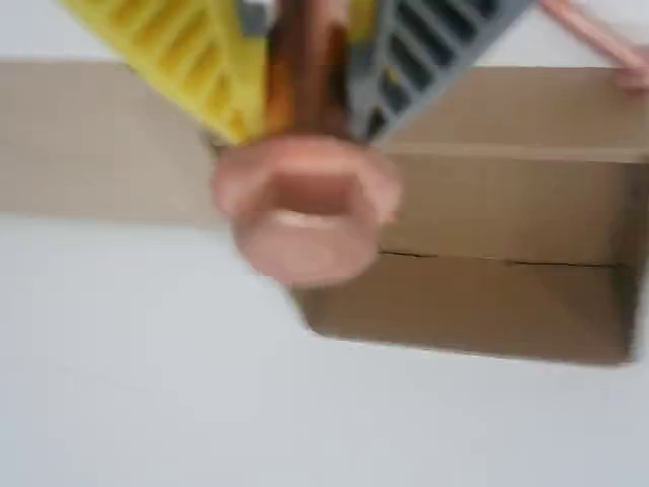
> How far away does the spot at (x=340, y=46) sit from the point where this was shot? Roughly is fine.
Around 8 cm.
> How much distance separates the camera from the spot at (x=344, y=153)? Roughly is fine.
That's 7 cm.
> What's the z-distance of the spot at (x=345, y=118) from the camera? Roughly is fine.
The depth is 8 cm.
